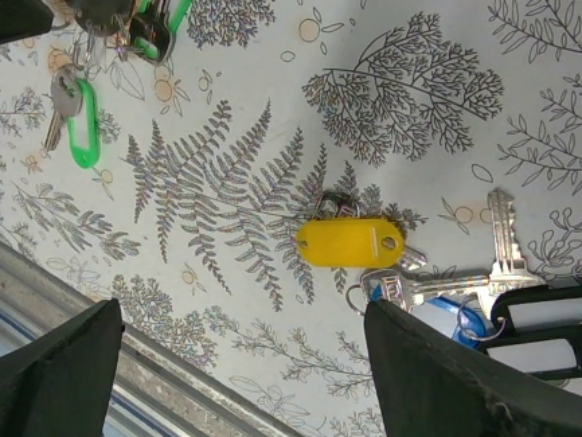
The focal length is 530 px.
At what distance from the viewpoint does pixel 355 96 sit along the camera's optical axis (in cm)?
21.5

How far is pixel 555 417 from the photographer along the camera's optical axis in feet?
0.223

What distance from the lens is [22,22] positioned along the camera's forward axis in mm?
236

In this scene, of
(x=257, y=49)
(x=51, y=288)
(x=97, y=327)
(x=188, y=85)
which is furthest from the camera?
(x=51, y=288)

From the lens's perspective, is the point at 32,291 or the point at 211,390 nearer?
the point at 211,390

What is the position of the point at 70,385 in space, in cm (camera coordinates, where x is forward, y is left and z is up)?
(10.1, 4.5, -3.4)

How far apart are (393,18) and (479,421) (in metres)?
0.160

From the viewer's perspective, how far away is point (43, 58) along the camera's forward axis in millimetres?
285

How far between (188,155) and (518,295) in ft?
0.523

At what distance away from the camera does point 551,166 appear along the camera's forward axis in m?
0.192

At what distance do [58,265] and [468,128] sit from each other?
265 mm

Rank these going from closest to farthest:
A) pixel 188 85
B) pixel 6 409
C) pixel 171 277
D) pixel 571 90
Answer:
pixel 6 409, pixel 571 90, pixel 188 85, pixel 171 277

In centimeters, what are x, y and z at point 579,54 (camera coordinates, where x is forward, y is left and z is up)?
(17.9, -9.3, 5.3)

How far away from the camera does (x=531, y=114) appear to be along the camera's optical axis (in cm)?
19.0

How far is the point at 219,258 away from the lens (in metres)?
0.272

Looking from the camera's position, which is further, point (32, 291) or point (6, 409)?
point (32, 291)

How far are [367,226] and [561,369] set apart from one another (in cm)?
9.1

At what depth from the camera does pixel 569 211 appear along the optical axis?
0.194 meters

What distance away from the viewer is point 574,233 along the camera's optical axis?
195 mm

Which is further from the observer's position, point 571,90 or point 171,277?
point 171,277

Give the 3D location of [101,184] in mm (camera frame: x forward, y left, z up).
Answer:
(294, 109, 19)

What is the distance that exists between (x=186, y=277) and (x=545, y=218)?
177mm

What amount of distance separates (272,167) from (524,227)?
0.107m
